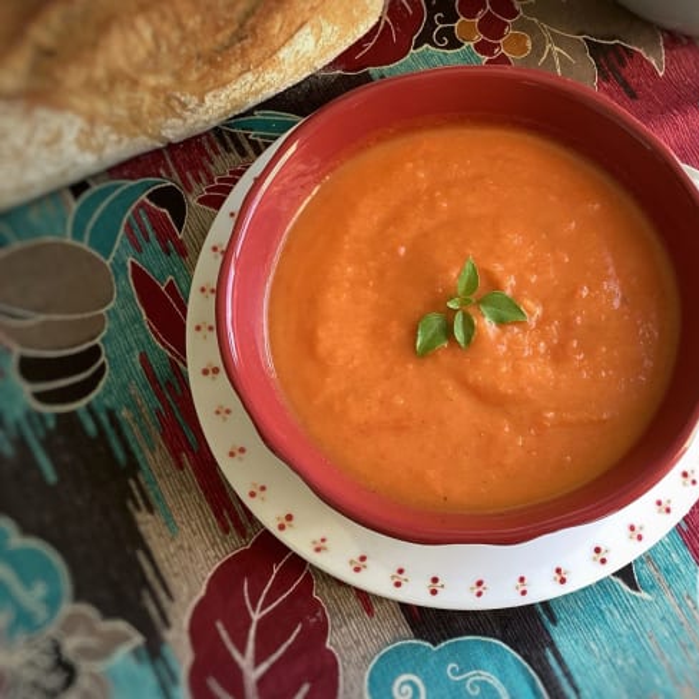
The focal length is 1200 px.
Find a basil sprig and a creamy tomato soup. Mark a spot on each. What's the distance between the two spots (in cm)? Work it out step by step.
Basil sprig: at (463, 317), depth ≈ 40.8 cm
Creamy tomato soup: at (506, 371), depth ≈ 41.1 cm
Gap across the image ≈ 2.4 cm
Depth gap = 41.1 − 40.8 = 0.3 cm
Straight-line distance = √(gap across the image² + depth gap²) = √(2.4² + 0.3²) = 2.4 cm
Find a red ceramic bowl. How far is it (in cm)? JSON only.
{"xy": [556, 122], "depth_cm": 44.1}
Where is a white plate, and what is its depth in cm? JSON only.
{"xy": [407, 557], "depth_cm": 40.3}
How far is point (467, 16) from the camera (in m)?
0.492
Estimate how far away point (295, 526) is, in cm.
40.4
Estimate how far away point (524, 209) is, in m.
0.436
